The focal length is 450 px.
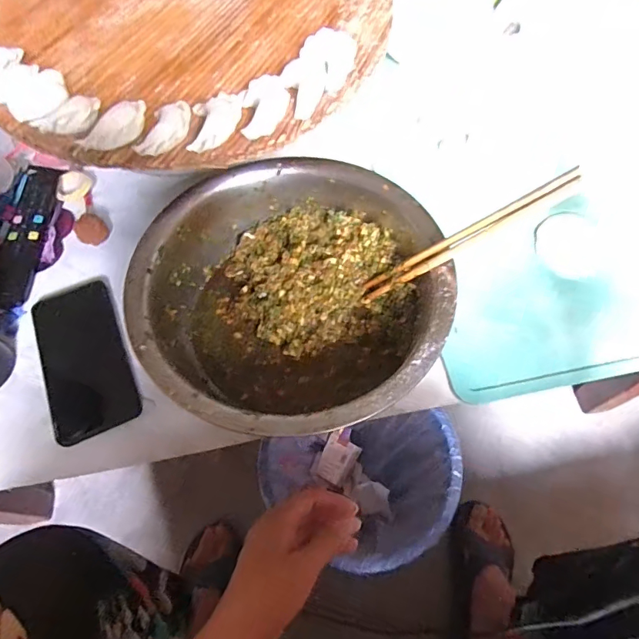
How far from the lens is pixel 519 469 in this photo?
35.51 inches

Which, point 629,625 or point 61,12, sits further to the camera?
point 61,12

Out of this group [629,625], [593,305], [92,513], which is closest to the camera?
[629,625]

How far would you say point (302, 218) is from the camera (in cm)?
46.3

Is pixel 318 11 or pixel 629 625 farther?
pixel 318 11

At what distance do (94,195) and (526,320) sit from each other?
52.0cm

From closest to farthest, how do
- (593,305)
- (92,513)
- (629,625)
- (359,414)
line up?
1. (359,414)
2. (629,625)
3. (593,305)
4. (92,513)

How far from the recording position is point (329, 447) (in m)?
0.824

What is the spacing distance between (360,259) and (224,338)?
6.20 inches

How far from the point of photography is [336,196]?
1.607 ft

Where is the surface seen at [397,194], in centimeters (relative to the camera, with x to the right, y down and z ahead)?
(7.4, -11.8, 42.1)

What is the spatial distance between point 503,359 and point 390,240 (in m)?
0.161

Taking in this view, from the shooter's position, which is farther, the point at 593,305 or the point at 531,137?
the point at 531,137

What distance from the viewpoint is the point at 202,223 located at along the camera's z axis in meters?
0.440

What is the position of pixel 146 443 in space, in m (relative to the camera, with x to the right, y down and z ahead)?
(-0.160, 0.115, 0.413)

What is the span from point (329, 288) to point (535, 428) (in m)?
0.717

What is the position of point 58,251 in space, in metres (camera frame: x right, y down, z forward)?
(-0.301, -0.079, 0.515)

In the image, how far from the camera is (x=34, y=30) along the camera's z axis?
18.00 inches

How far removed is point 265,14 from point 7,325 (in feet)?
1.397

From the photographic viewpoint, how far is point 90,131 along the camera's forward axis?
38.6cm

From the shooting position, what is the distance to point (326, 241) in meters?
0.452

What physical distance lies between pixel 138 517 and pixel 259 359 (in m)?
0.633

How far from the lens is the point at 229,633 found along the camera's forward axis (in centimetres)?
31.1
